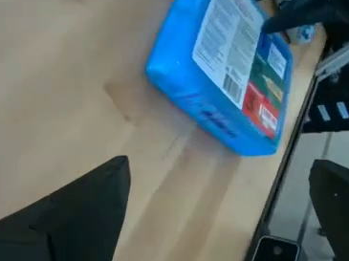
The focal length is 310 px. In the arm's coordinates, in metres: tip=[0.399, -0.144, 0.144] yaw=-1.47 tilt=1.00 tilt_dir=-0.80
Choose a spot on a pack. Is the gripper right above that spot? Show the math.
Pack: pixel (217, 61)
Going straight down, the gripper lands at: (44, 172)
Offset right in the image: about 0.115 m
Offset up in the image: about 0.094 m
Image right, in the arm's axes = (cos(yaw), sin(yaw)) = (cos(-1.47), sin(-1.47)) = (0.101, -0.995)
Image up, in the arm's axes = (-sin(yaw), cos(yaw)) = (0.995, 0.101)
Move = offset right * image right + offset up * image up = 0.115 * (0.101, -0.995) + 0.094 * (0.995, 0.101) = (0.105, -0.105) m
New position = tip + move = (0.399, -0.144) + (0.105, -0.105) = (0.504, -0.249) m
Distance to move = sqrt(0.105^2 + (-0.105)^2) = 0.148 m
Lined up (within 0.02 m)? 0.148 >= 0.02, so no
